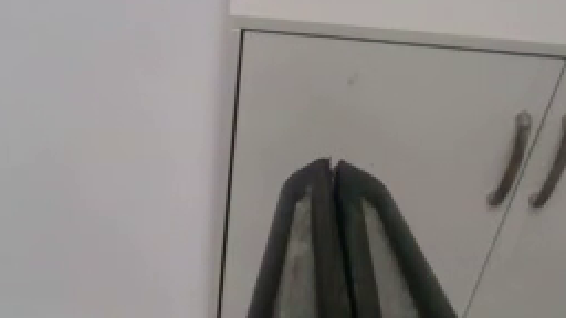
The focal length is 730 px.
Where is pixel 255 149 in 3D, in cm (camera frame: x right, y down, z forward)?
(-2.3, -0.7, 57.0)

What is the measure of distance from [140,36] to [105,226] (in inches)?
11.58

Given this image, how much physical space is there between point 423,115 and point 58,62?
0.470 m

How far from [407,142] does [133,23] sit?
1.265 ft

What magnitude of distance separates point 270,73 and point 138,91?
37.9cm

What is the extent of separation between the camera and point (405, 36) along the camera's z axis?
53.1 centimetres

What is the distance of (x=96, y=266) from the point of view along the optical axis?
3.391ft

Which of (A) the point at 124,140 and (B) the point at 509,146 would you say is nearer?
(B) the point at 509,146

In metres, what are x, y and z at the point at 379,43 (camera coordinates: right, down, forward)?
(0.068, -0.083, 0.532)

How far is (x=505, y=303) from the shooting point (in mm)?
712

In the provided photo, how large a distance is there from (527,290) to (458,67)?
0.272 m

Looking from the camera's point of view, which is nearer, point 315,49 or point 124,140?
point 315,49

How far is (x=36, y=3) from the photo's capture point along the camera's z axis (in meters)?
0.808

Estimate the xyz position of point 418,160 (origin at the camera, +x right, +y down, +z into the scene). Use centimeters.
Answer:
(11.0, 0.2, 59.6)

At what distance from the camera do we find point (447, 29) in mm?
539

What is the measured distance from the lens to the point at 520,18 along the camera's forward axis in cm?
57.7

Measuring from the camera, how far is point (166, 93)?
87.8cm

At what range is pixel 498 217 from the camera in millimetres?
643

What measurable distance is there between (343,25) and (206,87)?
367 mm

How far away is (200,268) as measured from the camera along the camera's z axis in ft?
3.423
